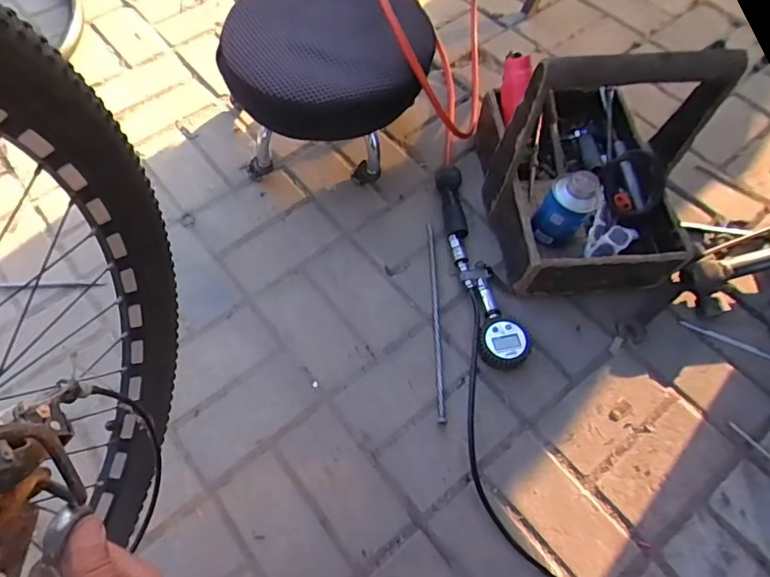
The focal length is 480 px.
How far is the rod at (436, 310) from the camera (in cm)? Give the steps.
Endpoints: (430, 224), (442, 424)
Real size ≈ 31.1 cm
Apparent size = √((442 - 430)² + (424 - 224)²) = 200 px
Distance from the camera = focal length · real size / apparent size = 480 · 31.1 / 200 = 74.6 cm
